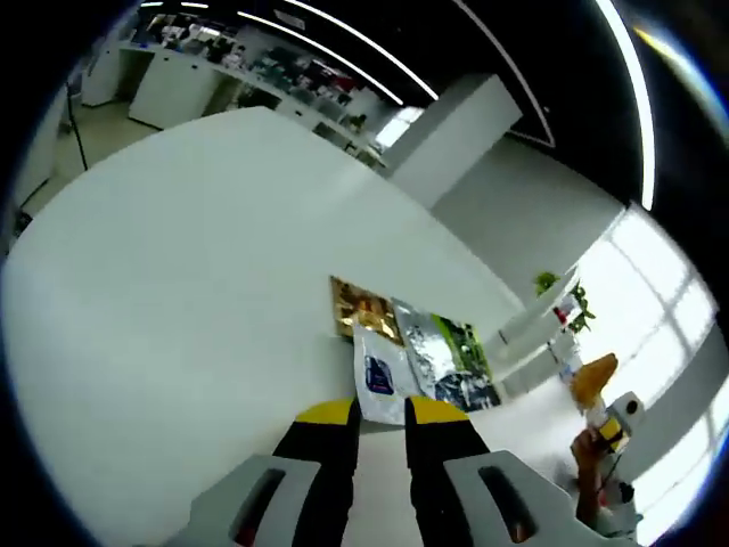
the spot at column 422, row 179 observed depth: 2.63 m
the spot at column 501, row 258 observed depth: 2.42 m
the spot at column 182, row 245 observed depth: 0.12 m
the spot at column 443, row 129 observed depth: 2.19 m
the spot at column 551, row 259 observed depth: 1.96 m
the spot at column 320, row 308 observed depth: 0.18 m
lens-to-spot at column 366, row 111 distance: 4.70 m
